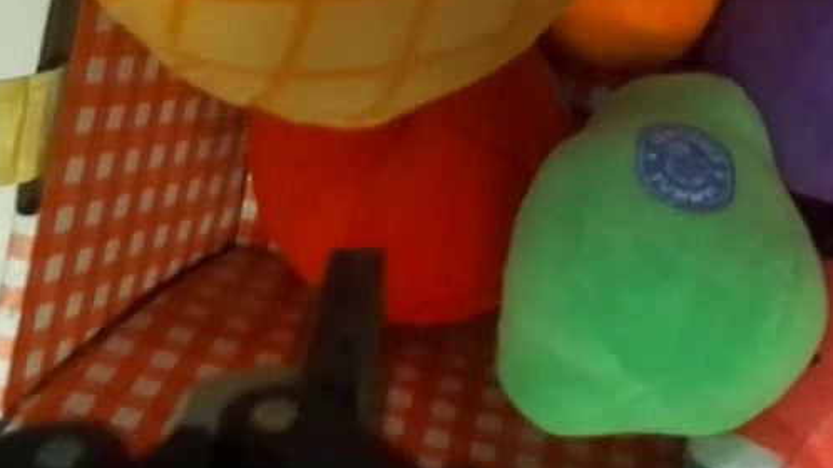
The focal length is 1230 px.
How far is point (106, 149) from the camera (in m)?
0.263
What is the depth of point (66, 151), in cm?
24.8
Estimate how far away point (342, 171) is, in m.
0.253
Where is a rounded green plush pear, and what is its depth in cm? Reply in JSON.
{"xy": [664, 279], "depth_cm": 22.0}
